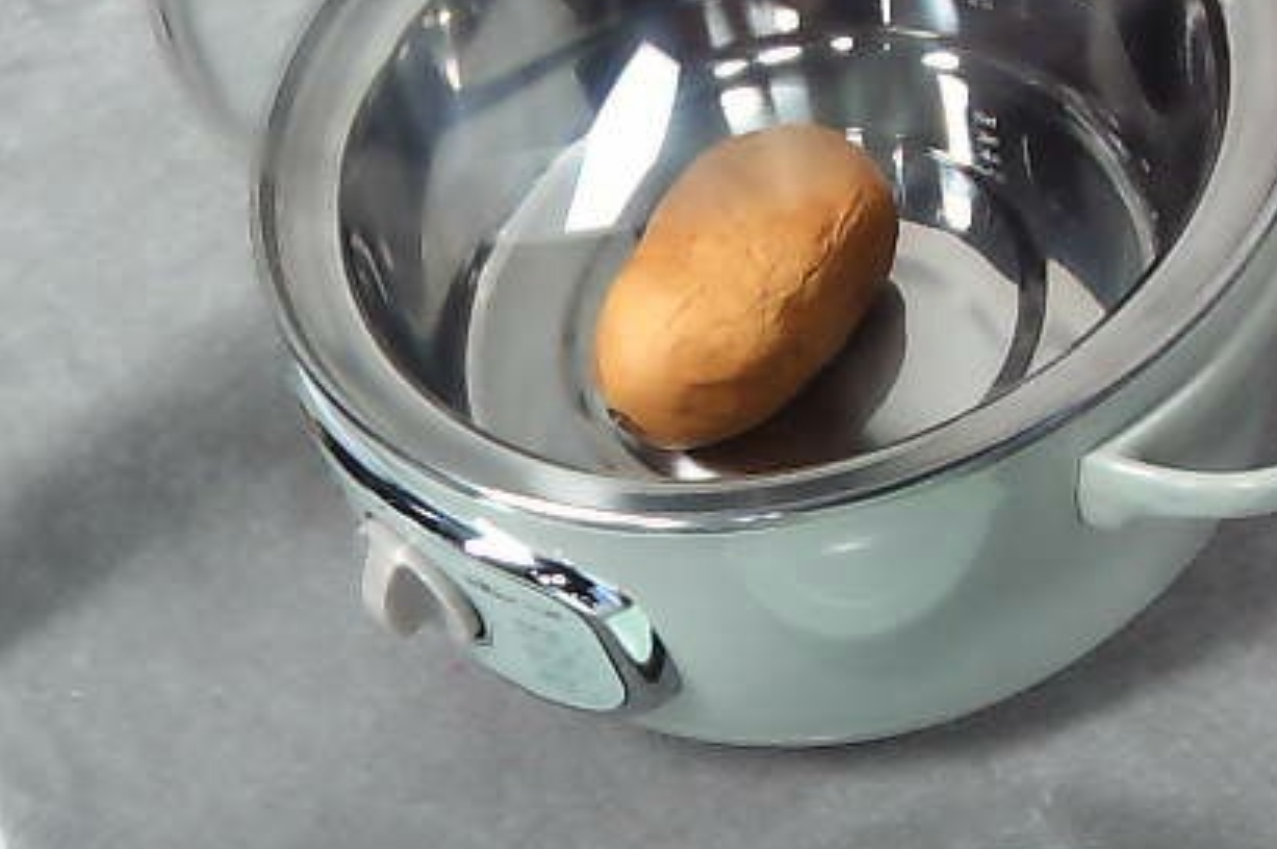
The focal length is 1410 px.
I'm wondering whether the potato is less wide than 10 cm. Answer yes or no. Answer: yes
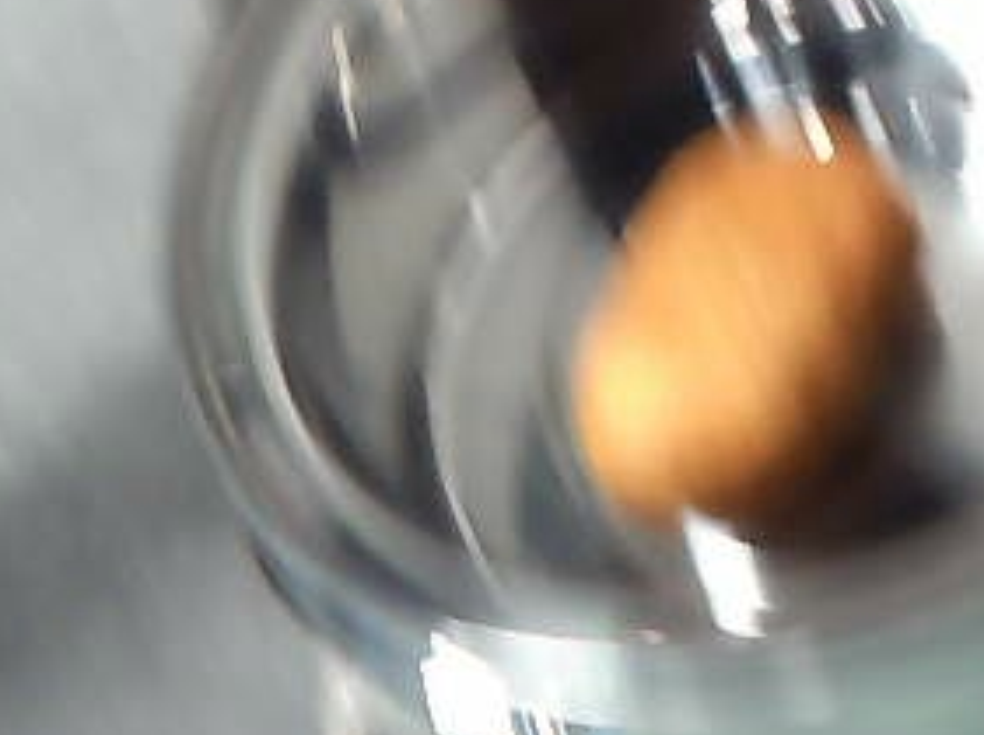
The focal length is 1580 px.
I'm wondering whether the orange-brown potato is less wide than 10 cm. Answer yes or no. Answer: yes
